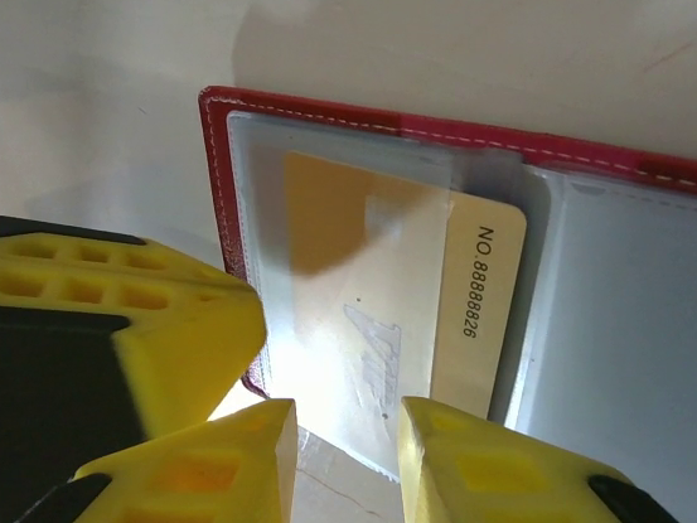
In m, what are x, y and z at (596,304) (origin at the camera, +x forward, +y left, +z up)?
(0.087, -0.044, -0.007)

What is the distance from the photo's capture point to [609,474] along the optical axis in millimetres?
65

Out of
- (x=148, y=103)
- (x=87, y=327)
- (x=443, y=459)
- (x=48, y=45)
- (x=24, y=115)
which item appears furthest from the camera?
(x=24, y=115)

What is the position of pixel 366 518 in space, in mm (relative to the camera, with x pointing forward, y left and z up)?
(177, -6, -91)

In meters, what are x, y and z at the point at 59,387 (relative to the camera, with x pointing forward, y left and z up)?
(0.092, 0.054, -0.024)

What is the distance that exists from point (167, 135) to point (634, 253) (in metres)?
0.130

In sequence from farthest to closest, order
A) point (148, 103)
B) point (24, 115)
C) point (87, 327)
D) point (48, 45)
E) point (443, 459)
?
point (24, 115)
point (48, 45)
point (148, 103)
point (87, 327)
point (443, 459)

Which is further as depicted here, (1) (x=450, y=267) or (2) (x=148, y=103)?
(2) (x=148, y=103)

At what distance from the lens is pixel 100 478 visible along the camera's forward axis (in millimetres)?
63

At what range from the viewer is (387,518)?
0.552ft

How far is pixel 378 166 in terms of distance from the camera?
0.097 m

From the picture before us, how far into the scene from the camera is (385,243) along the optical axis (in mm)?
104

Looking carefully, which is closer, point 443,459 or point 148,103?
point 443,459

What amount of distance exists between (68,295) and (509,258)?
3.55 inches

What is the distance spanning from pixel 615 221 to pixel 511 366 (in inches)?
1.42

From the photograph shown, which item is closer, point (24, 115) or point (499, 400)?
point (499, 400)

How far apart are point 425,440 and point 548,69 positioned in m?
0.062

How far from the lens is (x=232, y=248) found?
14.4 cm

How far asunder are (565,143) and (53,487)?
11.7 centimetres

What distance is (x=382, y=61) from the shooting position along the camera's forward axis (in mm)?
97

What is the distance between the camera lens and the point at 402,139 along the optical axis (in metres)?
0.096

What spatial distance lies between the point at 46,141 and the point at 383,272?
178mm

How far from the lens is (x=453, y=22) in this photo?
0.280ft
